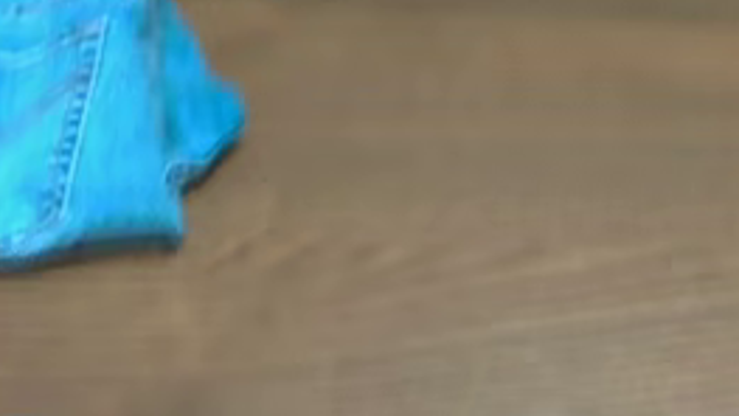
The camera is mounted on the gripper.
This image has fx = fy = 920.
Q1. Please tell me the depth of point (15, 85) as seen from the camera. In inches, please.
A1. 19.2 in

Q2. Give the 3D distance separating point (80, 231) and point (304, 35). In inches, please.
A2. 9.3 in

Q3. Which is nearest the camera out of point (566, 375) and point (470, 178)?
A3. Point (566, 375)

